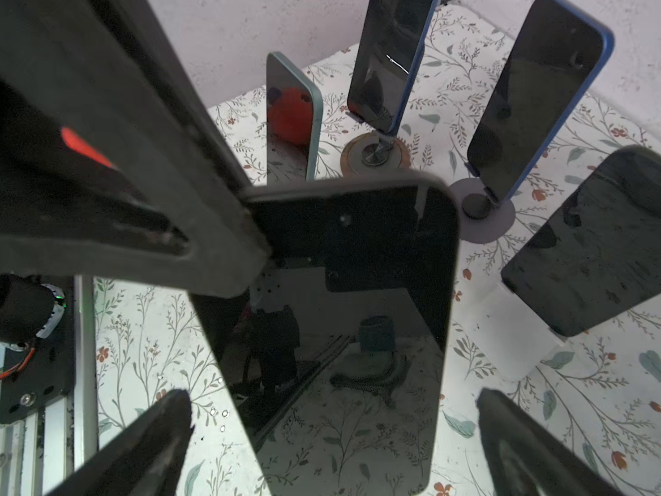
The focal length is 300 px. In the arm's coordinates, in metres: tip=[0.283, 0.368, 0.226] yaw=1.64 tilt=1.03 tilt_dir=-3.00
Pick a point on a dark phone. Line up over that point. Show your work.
Dark phone: pixel (645, 227)
Going straight down, the gripper lands at: (335, 408)
Gap right in the image ≈ 0.173 m
Gap up in the image ≈ 0.086 m
Image right, in the arm's axes = (cos(yaw), sin(yaw)) = (cos(1.64), sin(1.64)) = (-0.069, 0.998)
Image up, in the arm's axes = (-sin(yaw), cos(yaw)) = (-0.998, -0.069)
Move = gap right * image right + gap up * image up = 0.173 * (-0.069, 0.998) + 0.086 * (-0.998, -0.069) = (-0.098, 0.167) m
New position = tip + move = (0.283, 0.368) + (-0.098, 0.167) = (0.185, 0.535) m
Length of the move = sqrt((-0.098)^2 + 0.167^2) = 0.194 m
Lined up already (within 0.02 m)? 0.194 >= 0.02, so no
